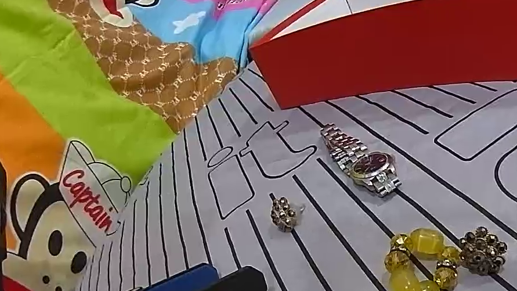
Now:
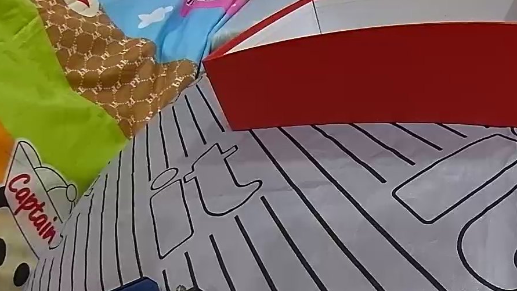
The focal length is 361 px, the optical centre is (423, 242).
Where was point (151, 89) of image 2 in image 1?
[194, 88]
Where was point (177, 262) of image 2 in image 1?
[239, 220]
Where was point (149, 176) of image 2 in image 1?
[205, 156]
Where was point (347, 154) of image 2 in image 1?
[391, 115]
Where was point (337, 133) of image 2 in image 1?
[381, 100]
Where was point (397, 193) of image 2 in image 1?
[438, 140]
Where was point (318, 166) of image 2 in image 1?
[366, 128]
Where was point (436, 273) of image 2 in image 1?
[477, 198]
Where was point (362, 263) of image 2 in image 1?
[412, 198]
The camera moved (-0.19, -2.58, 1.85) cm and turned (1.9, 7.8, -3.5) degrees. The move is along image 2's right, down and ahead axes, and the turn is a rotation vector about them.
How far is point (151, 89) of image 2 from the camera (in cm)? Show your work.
Match in image 1: (194, 88)
Lens distortion: too large to triangulate
Depth ≈ 37.0 cm
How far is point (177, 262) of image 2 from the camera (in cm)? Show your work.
Match in image 1: (239, 220)
Lens distortion: too large to triangulate
Depth ≈ 16.7 cm
